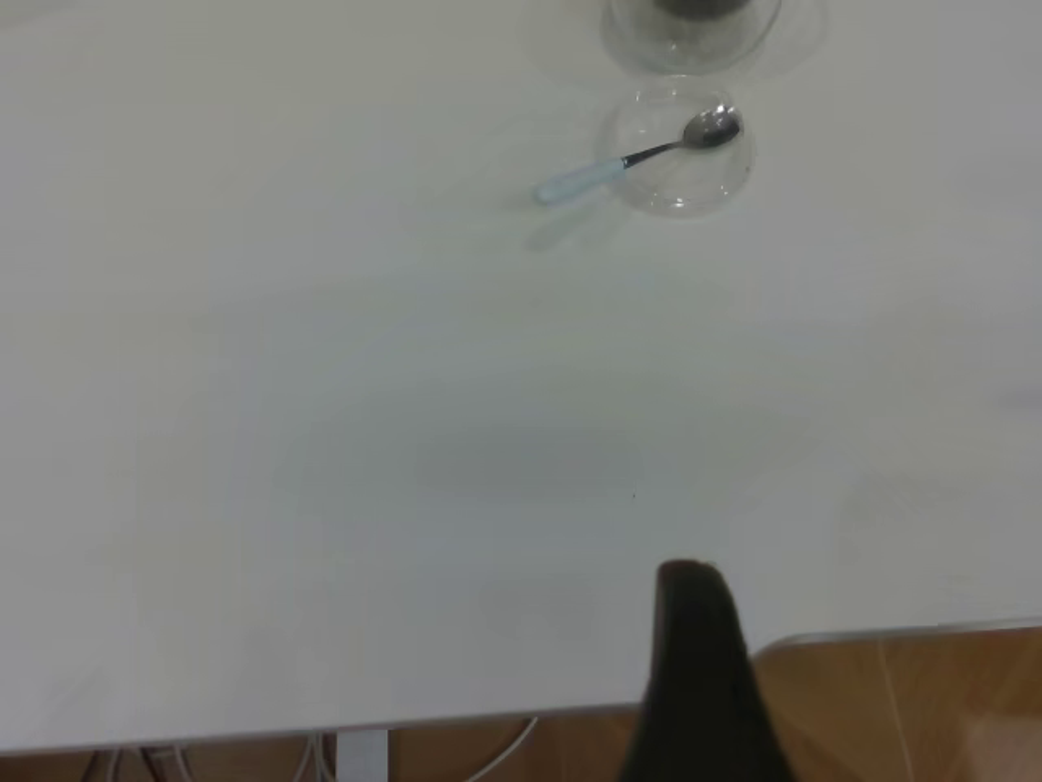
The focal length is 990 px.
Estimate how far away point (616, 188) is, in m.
0.57
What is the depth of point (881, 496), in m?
0.49
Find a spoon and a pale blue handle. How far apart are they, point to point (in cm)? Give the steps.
Spoon: at (713, 129), depth ≈ 58.3 cm
Pale blue handle: at (562, 188), depth ≈ 56.9 cm
Gap across the image ≈ 9.6 cm
Depth gap = 58.3 - 56.9 = 1.4 cm
Straight-line distance = √(gap across the image² + depth gap²) = √(9.6² + 1.4²) = 9.7 cm
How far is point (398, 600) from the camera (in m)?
0.47
